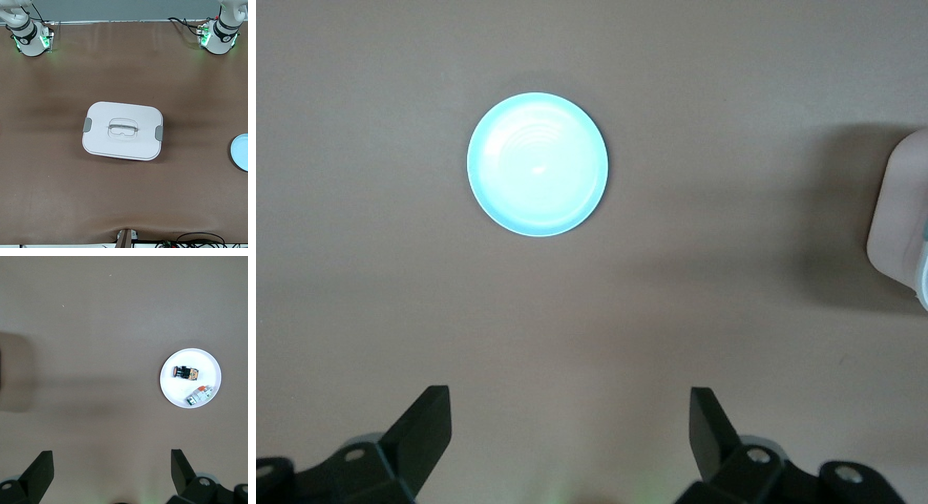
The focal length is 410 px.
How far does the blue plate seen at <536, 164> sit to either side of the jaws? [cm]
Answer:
left: 6.9 cm
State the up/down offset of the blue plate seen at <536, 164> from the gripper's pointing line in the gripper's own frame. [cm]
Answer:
up: 15.2 cm
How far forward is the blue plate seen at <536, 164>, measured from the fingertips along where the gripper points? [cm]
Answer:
approximately 39.8 cm
